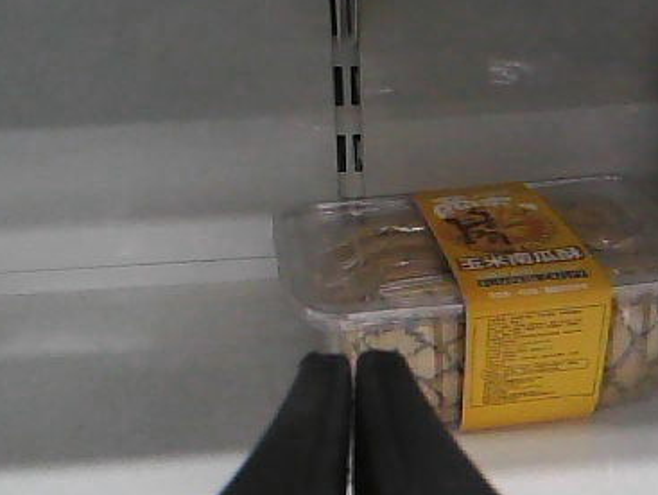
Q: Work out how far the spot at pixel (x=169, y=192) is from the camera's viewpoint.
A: The camera is 63.7 centimeters from the spot at pixel (x=169, y=192).
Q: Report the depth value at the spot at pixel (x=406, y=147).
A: Approximately 62.5 centimeters.
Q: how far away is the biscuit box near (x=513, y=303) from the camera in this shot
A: 43.7 centimeters, roughly.
